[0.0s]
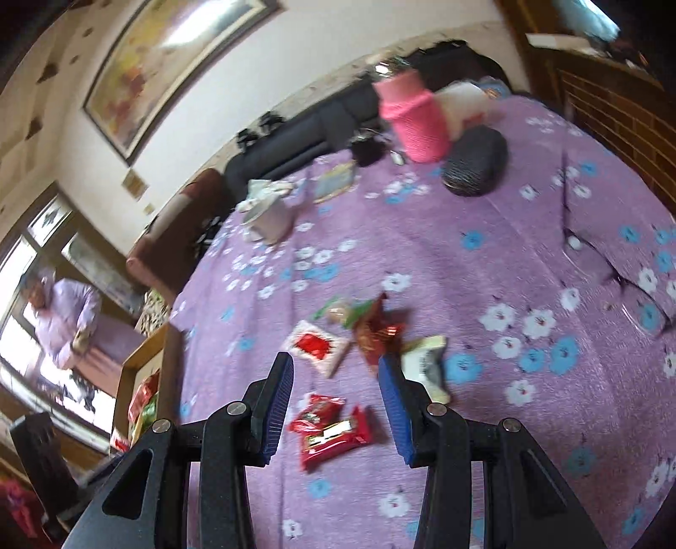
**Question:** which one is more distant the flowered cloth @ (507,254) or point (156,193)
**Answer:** point (156,193)

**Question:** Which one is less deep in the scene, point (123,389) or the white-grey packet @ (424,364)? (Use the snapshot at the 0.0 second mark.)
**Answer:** the white-grey packet @ (424,364)

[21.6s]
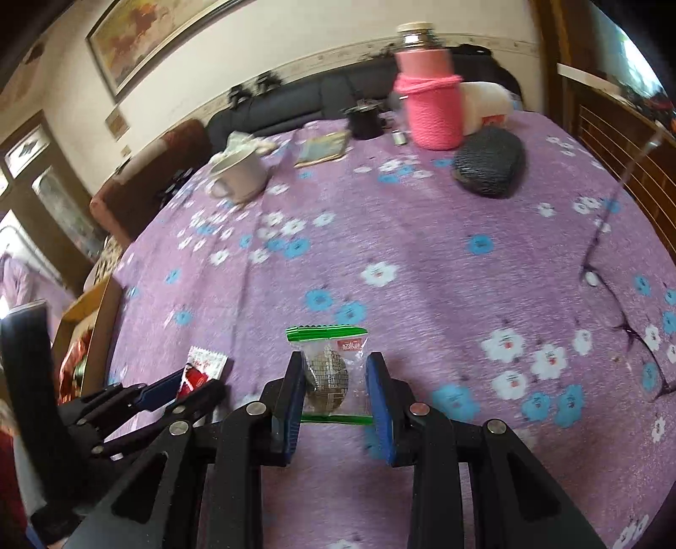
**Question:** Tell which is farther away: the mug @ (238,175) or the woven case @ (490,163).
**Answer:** the mug

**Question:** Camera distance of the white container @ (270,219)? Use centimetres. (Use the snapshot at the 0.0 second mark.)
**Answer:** 41.0cm

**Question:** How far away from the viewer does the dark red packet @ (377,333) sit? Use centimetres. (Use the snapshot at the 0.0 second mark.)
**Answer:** 18.1cm

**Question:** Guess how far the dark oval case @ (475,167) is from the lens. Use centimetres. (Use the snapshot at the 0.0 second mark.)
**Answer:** 23.3cm

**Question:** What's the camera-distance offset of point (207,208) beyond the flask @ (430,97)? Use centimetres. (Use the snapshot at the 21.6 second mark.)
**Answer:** 16.2cm

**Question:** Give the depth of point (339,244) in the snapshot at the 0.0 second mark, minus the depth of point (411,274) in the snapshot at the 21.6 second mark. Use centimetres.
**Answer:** 14.0cm

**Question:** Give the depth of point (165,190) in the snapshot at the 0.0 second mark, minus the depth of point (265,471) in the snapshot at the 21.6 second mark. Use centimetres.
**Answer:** 178.4cm

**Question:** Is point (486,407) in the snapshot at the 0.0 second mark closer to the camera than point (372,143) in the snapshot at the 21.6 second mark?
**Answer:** yes

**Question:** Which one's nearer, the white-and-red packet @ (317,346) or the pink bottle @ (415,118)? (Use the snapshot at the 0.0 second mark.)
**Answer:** the white-and-red packet

